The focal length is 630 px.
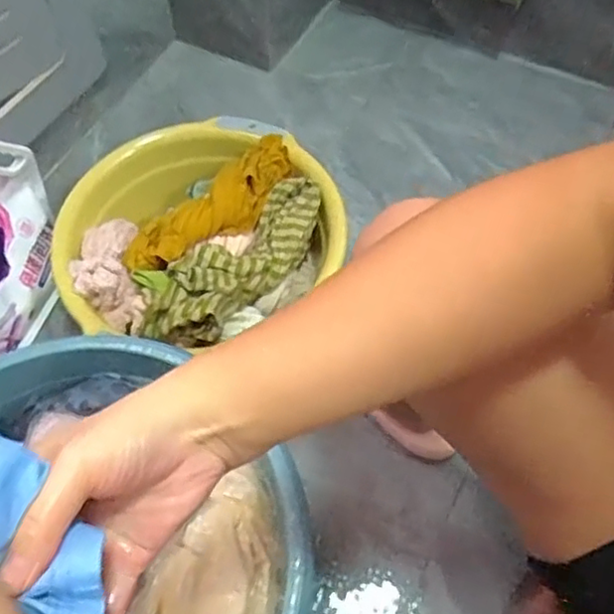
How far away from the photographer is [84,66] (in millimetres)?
1017

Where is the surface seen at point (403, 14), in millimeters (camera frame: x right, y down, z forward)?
(191, -577, 1245)

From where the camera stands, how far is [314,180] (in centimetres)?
84.1

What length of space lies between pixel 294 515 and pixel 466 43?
1022mm

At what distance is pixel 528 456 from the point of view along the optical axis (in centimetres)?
39.7

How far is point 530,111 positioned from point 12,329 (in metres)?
0.928

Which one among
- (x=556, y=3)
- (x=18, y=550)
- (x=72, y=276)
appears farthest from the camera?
(x=556, y=3)

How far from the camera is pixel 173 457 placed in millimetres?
298

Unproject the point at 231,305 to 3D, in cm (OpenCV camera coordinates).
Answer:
(-8.8, -0.2, 73.9)

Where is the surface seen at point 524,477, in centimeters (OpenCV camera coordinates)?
(14.1, 11.1, 40.7)

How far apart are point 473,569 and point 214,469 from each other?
21.22 inches

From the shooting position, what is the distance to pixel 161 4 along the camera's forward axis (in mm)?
1088

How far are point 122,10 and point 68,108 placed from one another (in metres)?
0.191

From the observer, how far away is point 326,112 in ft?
3.537

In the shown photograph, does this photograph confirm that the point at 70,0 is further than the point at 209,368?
Yes

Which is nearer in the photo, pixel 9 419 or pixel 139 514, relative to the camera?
pixel 139 514

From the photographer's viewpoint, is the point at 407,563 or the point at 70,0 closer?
the point at 407,563

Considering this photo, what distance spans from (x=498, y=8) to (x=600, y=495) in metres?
0.994

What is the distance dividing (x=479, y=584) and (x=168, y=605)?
14.27 inches

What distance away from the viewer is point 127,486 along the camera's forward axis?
0.286 metres

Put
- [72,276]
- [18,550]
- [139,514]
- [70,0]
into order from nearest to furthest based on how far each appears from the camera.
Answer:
[18,550], [139,514], [72,276], [70,0]

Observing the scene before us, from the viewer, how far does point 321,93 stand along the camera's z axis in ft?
3.630

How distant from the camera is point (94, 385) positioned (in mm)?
714
